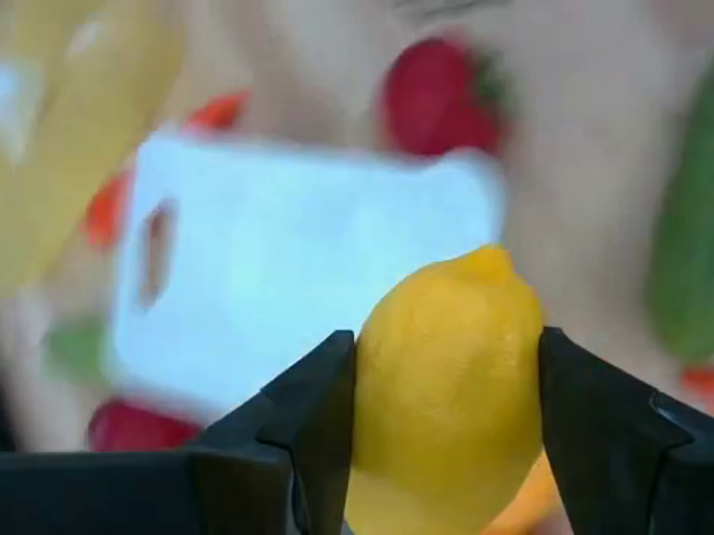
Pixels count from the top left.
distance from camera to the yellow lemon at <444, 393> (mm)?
90 millimetres
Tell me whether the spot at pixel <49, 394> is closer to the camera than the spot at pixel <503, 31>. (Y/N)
N
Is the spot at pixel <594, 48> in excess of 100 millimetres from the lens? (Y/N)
Y
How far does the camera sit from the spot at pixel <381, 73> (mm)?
295 millimetres
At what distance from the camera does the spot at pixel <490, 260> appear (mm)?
107 millimetres
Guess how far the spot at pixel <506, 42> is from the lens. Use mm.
265 millimetres
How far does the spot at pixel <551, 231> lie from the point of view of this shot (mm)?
254 millimetres
